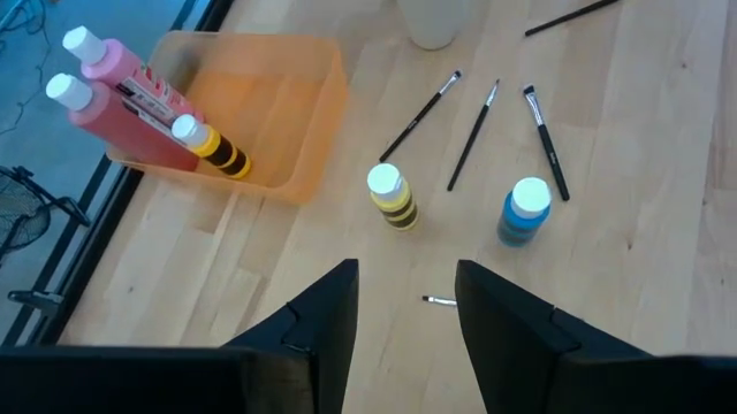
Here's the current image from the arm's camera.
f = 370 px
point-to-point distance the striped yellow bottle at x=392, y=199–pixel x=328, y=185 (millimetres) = 135
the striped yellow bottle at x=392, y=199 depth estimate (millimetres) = 309
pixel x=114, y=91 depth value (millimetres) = 375
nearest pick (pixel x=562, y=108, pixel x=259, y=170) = pixel x=562, y=108
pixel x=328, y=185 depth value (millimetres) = 425
